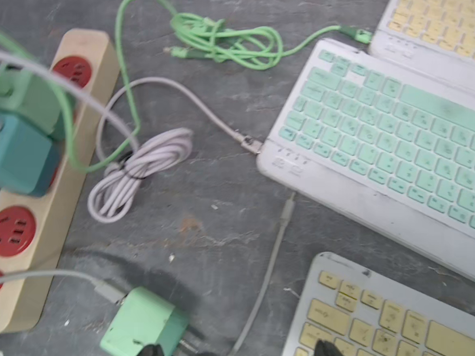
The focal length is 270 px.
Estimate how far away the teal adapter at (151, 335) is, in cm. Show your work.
Real span ≈ 4.6 cm
Edges: (116, 314), (175, 349)
Apparent span = √((175 − 116)² + (349 − 314)²) = 69 px
Depth = focal length × real span / apparent span = 270 × 4.6 / 69 = 18.0 cm
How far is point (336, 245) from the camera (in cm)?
22.0
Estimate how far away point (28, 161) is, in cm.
18.8
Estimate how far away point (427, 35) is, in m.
0.264
